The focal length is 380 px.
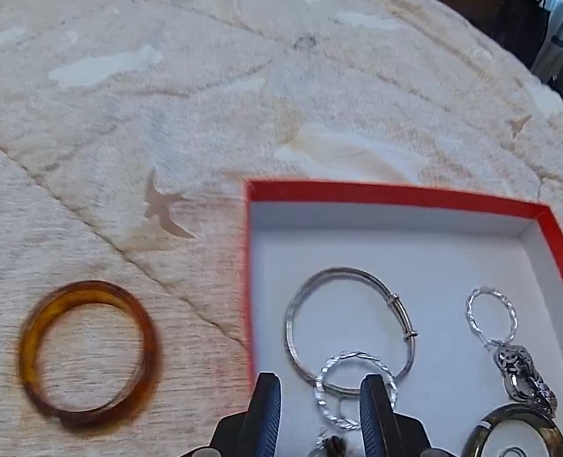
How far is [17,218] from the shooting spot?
0.672 feet

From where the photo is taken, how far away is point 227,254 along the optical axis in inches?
8.13

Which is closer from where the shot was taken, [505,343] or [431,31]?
[505,343]

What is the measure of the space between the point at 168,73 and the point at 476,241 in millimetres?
297

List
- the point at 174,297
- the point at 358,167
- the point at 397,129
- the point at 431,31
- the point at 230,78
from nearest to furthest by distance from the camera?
the point at 174,297
the point at 358,167
the point at 397,129
the point at 230,78
the point at 431,31

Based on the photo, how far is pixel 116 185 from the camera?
0.742 feet

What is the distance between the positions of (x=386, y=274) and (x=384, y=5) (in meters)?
0.540

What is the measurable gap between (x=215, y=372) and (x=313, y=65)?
316mm

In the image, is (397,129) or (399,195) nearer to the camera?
(399,195)

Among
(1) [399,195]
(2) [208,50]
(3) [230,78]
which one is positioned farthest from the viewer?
(2) [208,50]

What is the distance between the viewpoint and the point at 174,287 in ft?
0.626

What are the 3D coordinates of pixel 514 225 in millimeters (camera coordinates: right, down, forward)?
(162, -7, 235)

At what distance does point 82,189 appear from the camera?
0.223 metres

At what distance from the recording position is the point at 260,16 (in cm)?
45.0

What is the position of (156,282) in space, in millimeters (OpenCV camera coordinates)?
(-65, 26, 191)

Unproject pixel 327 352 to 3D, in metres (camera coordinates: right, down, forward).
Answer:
(0.022, 0.061, 0.181)

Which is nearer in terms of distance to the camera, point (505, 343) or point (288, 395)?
point (288, 395)

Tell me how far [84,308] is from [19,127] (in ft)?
0.659

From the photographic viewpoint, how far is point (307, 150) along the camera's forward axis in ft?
0.870

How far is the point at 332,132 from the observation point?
10.74 inches

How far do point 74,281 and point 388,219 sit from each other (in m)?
0.182

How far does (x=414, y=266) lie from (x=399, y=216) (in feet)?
0.103

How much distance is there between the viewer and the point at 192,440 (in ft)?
0.473
